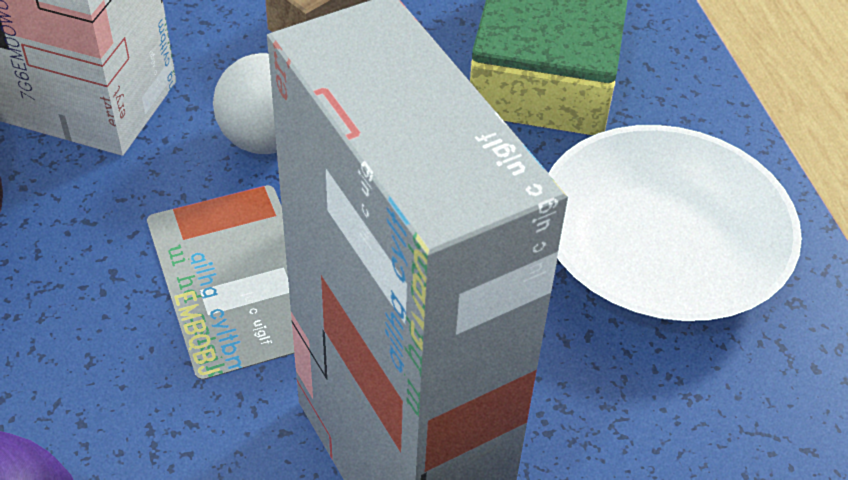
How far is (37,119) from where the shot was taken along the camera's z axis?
1.688ft

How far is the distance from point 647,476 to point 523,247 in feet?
0.573

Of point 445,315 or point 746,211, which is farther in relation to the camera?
point 746,211

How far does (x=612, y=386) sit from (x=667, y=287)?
0.051 meters

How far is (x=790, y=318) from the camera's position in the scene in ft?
1.538

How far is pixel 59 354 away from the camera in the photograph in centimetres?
44.7

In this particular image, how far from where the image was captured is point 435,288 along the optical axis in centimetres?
27.0

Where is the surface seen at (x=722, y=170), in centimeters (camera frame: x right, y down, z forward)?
(12.5, -2.9, 50.3)

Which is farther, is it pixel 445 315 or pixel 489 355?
pixel 489 355

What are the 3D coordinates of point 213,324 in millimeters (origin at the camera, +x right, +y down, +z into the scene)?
(-80, 32, 457)

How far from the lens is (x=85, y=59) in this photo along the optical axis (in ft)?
1.559

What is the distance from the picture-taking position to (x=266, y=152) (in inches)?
19.84

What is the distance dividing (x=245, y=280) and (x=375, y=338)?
0.164m

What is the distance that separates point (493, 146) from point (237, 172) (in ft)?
0.817

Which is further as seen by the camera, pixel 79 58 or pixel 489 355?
pixel 79 58

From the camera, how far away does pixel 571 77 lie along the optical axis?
0.508m

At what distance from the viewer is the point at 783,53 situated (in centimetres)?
151.0
